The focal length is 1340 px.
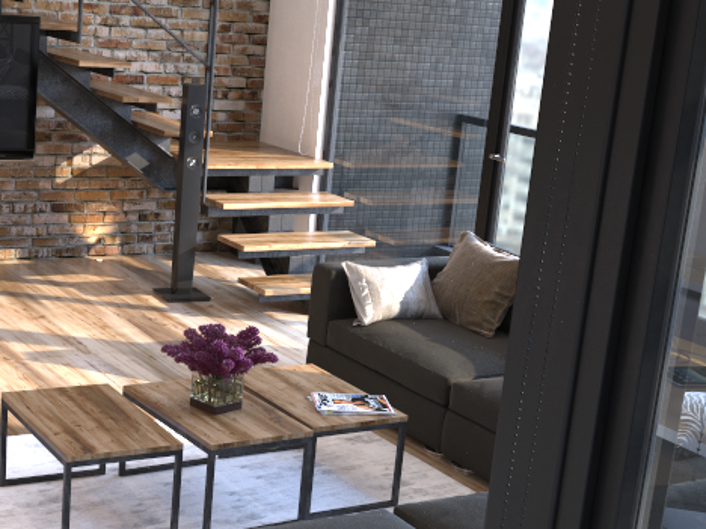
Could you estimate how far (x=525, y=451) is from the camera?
1.36m

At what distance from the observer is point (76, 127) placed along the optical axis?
8.15 metres

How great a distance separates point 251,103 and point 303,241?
5.09 feet

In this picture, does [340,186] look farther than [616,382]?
Yes

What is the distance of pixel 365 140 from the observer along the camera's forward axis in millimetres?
7989

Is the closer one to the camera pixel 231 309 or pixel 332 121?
pixel 231 309

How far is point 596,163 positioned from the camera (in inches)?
49.8

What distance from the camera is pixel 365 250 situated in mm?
8030

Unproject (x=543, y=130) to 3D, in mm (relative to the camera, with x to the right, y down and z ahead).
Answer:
(185, -130, 1323)

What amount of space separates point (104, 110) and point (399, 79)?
1.70 m

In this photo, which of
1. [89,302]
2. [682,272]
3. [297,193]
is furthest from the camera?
[297,193]

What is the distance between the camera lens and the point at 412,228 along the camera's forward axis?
764cm

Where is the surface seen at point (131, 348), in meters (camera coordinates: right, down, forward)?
(-1.08, 0.41, 6.50)

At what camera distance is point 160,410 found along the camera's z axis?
4.57m

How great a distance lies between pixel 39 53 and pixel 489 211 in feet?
8.67

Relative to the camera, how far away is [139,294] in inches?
298

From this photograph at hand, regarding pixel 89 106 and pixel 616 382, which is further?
pixel 89 106

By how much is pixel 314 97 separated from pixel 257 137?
0.71m

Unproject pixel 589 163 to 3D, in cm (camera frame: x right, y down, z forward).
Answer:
(22, -9, 127)

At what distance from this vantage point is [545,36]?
670cm

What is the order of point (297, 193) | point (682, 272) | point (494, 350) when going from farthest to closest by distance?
1. point (297, 193)
2. point (494, 350)
3. point (682, 272)

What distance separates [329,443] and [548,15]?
8.32 ft

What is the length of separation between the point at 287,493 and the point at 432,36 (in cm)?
337
